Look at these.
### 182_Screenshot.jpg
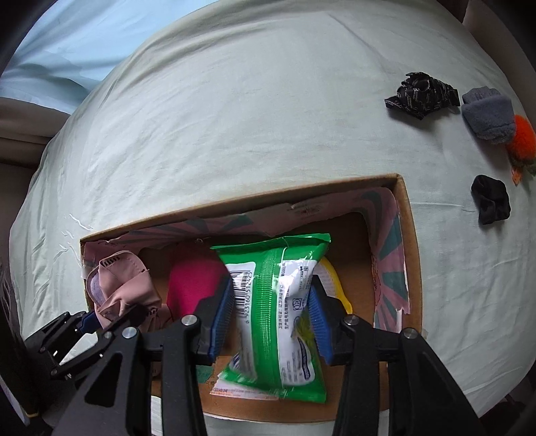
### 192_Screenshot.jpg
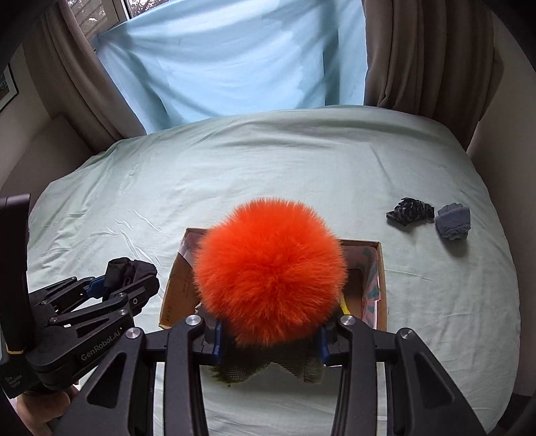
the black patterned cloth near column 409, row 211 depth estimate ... 334 millimeters
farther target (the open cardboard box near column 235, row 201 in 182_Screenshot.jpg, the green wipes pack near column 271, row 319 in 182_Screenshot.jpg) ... The open cardboard box
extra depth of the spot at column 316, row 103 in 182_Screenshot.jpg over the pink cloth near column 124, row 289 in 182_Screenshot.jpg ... 71 millimeters
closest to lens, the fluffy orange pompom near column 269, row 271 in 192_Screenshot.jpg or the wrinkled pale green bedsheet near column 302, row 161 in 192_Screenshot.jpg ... The fluffy orange pompom
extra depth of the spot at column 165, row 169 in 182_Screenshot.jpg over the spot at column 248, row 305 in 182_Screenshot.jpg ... 148 millimeters
